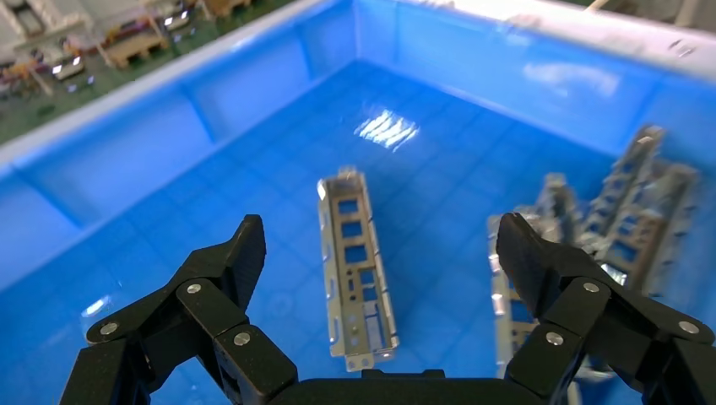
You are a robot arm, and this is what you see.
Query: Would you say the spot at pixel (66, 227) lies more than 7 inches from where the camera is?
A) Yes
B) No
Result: A)
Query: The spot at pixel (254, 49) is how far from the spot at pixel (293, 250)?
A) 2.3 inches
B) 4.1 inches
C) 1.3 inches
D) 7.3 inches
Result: D)
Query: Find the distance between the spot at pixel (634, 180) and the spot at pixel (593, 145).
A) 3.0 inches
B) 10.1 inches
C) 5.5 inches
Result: A)
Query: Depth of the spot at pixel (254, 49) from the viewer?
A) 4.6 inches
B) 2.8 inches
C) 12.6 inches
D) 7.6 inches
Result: C)
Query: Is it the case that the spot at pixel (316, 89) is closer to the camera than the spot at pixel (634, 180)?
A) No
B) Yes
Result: A)
